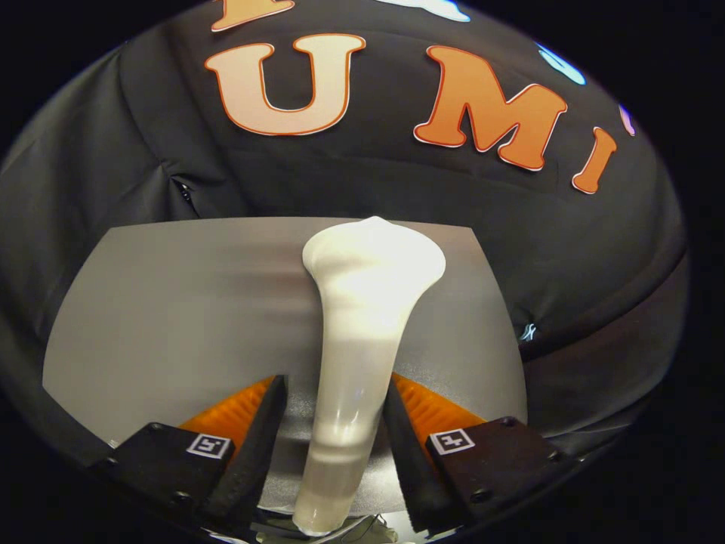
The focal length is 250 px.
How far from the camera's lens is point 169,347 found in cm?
13.8

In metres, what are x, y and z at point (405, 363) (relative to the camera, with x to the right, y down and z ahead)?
(0.032, 0.073, 0.161)

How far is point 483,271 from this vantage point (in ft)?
0.78

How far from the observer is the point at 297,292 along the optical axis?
187mm

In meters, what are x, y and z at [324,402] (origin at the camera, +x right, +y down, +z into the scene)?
(-0.019, 0.085, 0.121)

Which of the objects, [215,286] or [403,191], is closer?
[215,286]

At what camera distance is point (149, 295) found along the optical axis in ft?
0.52

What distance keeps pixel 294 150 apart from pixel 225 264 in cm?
46.5

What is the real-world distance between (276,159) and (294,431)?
63.2cm

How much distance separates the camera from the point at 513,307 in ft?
3.12

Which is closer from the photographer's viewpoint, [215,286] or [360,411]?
[360,411]

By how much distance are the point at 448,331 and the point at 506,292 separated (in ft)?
2.91

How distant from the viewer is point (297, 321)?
0.564ft

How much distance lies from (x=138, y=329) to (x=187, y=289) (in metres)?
0.06

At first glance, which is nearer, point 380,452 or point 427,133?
point 380,452

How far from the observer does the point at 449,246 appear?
0.836 feet

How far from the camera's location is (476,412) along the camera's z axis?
141mm

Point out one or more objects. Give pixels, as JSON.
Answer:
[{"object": "white garment steamer", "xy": [362, 302]}]
